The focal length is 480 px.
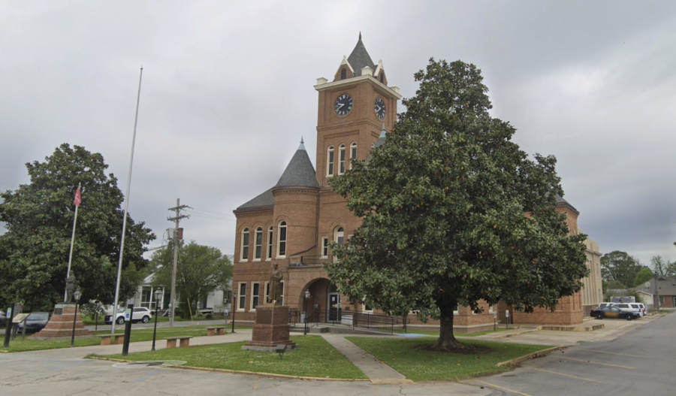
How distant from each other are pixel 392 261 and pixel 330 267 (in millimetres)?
2303

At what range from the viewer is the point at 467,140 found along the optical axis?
17.6 meters

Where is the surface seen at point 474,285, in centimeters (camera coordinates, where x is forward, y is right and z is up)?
(1664, 471, -303)

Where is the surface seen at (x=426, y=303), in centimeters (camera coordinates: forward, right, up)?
(1575, 288, -344)

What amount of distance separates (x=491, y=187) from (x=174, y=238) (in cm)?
3042

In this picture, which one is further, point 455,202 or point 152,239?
point 152,239

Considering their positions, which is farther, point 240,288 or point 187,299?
point 187,299

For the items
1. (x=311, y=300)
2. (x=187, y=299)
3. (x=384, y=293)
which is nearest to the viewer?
(x=384, y=293)

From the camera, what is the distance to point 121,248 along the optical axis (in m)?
28.1

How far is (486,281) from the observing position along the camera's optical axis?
15.7 metres

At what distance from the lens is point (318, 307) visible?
3462 centimetres

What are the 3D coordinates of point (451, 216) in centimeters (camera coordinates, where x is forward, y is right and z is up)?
(1653, 388, -62)

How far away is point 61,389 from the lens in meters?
11.1

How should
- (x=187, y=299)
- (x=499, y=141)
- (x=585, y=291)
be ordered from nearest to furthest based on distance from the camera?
(x=499, y=141) → (x=585, y=291) → (x=187, y=299)

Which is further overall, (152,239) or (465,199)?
(152,239)

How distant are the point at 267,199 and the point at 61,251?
1660 centimetres

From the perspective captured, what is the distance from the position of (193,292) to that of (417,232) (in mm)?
47338

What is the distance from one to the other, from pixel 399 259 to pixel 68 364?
1126 cm

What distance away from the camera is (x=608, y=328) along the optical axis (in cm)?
3400

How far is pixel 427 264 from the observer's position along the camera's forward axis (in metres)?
16.2

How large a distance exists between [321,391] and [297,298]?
22278 millimetres

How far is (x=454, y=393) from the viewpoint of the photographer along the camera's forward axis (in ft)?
37.1

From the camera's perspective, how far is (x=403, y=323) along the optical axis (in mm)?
30266
